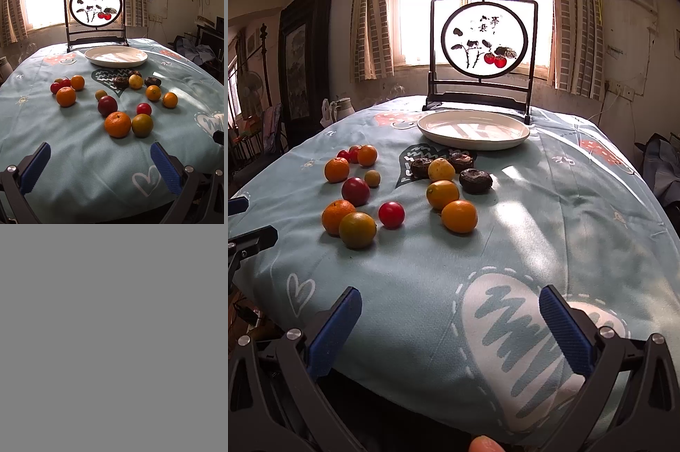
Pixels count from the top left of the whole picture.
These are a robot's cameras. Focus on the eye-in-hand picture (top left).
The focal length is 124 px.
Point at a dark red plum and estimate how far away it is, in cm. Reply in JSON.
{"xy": [107, 106], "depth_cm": 22.8}
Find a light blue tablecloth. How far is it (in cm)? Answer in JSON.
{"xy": [68, 161], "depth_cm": 16.2}
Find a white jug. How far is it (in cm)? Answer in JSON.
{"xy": [4, 66], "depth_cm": 79.9}
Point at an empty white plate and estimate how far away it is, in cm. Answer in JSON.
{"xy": [116, 56], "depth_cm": 51.4}
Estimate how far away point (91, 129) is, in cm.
21.5
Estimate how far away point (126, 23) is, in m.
0.959
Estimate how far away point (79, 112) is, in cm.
25.5
